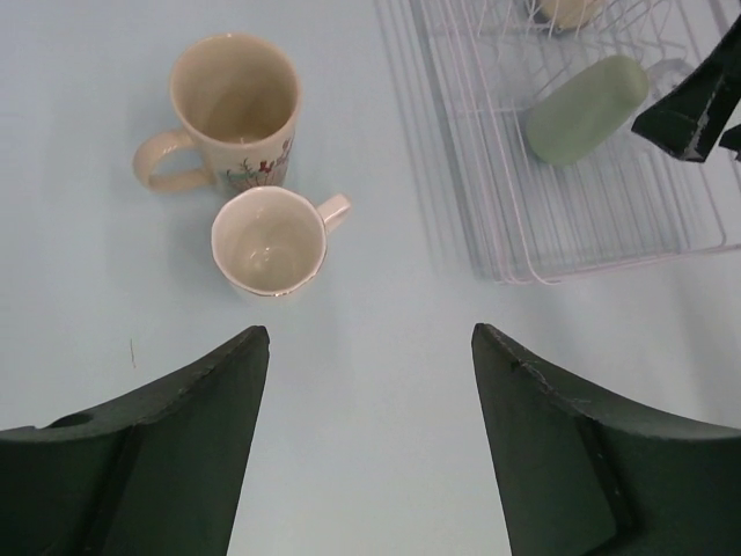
Prompt: Is 700 millimetres more than the distance from the fingertips to the cup @ (235, 87)? Yes or no?
Response: yes

